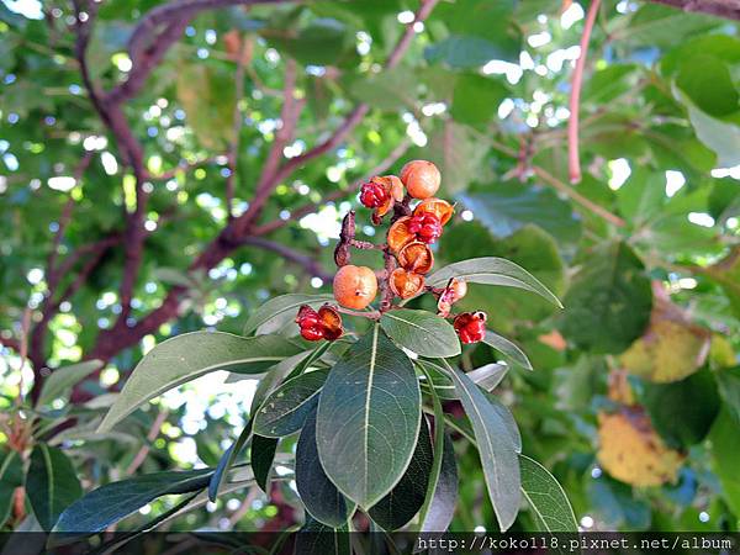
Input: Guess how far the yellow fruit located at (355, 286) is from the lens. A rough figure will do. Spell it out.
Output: twenty-eight centimetres
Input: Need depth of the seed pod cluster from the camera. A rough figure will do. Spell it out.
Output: twenty-eight centimetres
